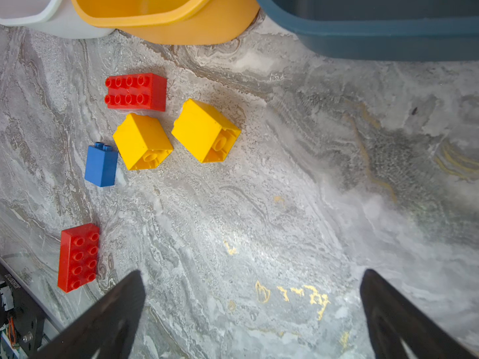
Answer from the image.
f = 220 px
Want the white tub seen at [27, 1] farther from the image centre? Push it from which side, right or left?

Right

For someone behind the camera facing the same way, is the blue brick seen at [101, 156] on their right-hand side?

No

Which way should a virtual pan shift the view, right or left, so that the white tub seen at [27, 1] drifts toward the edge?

Right

